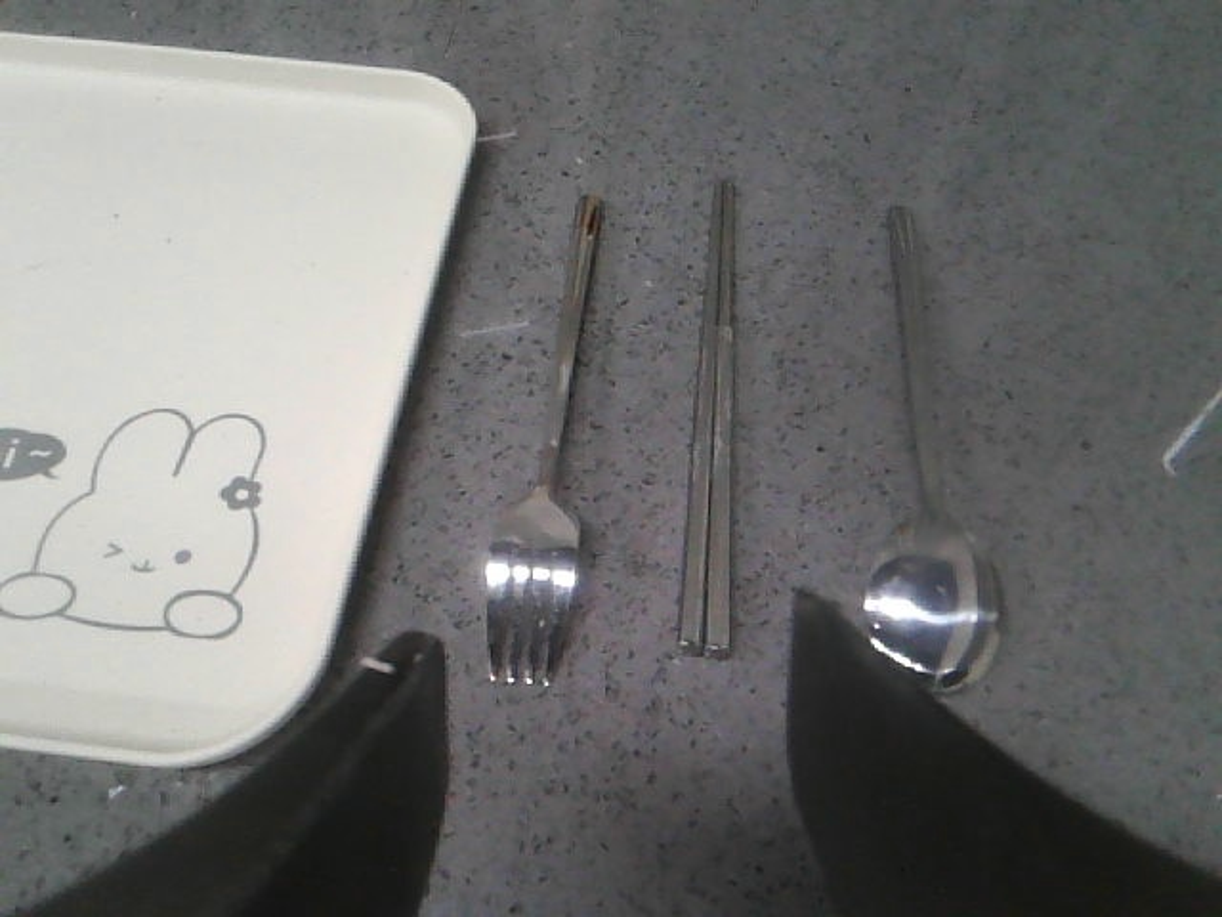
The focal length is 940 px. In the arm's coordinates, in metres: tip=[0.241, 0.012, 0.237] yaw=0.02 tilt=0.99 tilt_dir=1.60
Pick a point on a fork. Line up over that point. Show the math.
Fork: pixel (531, 554)
Where the gripper would land: (637, 899)
Offset right in the picture ~ -0.027 m
Offset up in the picture ~ 0.088 m
Picture right, in the arm's axes = (cos(yaw), sin(yaw)) = (cos(0.02), sin(0.02)) = (1.000, 0.020)
Picture up, in the arm's axes = (-sin(yaw), cos(yaw)) = (-0.020, 1.000)
Move = offset right * picture right + offset up * picture up = -0.027 * (1.000, 0.020) + 0.088 * (-0.020, 1.000) = (-0.029, 0.087) m
Goal = tip + move = (0.241, 0.012) + (-0.029, 0.087) = (0.212, 0.099) m
Distance to move = sqrt((-0.029)**2 + 0.087**2) = 0.092 m
Lined up before the move (within 0.02 m)? 0.092 >= 0.02, so no
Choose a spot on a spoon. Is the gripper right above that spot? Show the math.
Spoon: pixel (930, 602)
Where the gripper would land: (637, 899)
Offset right in the picture ~ 0.084 m
Offset up in the picture ~ 0.074 m
Picture right, in the arm's axes = (cos(yaw), sin(yaw)) = (cos(0.02), sin(0.02)) = (1.000, 0.020)
Picture up, in the arm's axes = (-sin(yaw), cos(yaw)) = (-0.020, 1.000)
Move = offset right * picture right + offset up * picture up = 0.084 * (1.000, 0.020) + 0.074 * (-0.020, 1.000) = (0.083, 0.076) m
Goal = tip + move = (0.241, 0.012) + (0.083, 0.076) = (0.324, 0.088) m
Distance to move = sqrt(0.083**2 + 0.076**2) = 0.113 m
Lined up (within 0.02 m)? 0.113 >= 0.02, so no
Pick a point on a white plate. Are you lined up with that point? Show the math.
White plate: pixel (226, 220)
Where the gripper would land: (637, 899)
Offset right in the picture ~ -0.141 m
Offset up in the picture ~ 0.219 m
Picture right, in the arm's axes = (cos(yaw), sin(yaw)) = (cos(0.02), sin(0.02)) = (1.000, 0.020)
Picture up, in the arm's axes = (-sin(yaw), cos(yaw)) = (-0.020, 1.000)
Move = offset right * picture right + offset up * picture up = -0.141 * (1.000, 0.020) + 0.219 * (-0.020, 1.000) = (-0.145, 0.216) m
Goal = tip + move = (0.241, 0.012) + (-0.145, 0.216) = (0.096, 0.228) m
Distance to move = sqrt((-0.145)**2 + 0.216**2) = 0.260 m
Lined up (within 0.02 m)? 0.260 >= 0.02, so no
